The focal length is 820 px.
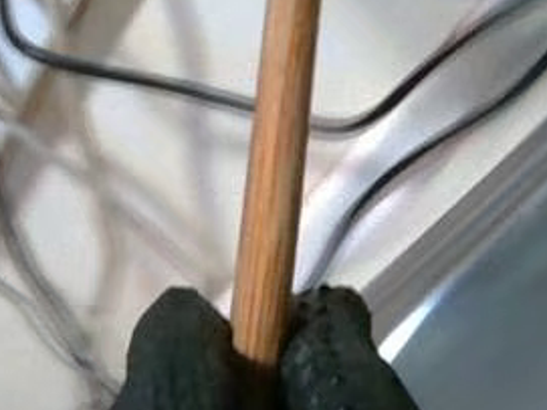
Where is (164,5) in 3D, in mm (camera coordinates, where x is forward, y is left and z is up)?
(421, 57, 102)

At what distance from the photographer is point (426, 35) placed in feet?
1.348

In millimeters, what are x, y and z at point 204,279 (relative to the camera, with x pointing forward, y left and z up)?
(511, 44, -48)

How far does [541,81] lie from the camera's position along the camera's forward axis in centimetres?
37.8

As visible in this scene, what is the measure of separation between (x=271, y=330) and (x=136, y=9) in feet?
1.184

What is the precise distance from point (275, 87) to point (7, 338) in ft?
1.688

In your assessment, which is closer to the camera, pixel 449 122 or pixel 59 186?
pixel 449 122

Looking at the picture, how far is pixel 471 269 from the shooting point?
0.350 meters

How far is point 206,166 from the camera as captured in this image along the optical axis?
470 mm

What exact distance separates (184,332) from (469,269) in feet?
0.920

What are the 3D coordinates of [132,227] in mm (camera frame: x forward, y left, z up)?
(495, 88, -14)

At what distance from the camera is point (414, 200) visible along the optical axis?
425mm

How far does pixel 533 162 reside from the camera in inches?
13.43

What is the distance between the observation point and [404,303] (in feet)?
1.207

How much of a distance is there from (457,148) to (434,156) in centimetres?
1.5

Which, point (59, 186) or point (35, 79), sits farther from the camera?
point (59, 186)

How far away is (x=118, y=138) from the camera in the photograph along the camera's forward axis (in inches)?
18.32

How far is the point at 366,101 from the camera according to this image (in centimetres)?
43.3

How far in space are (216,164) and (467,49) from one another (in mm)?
152
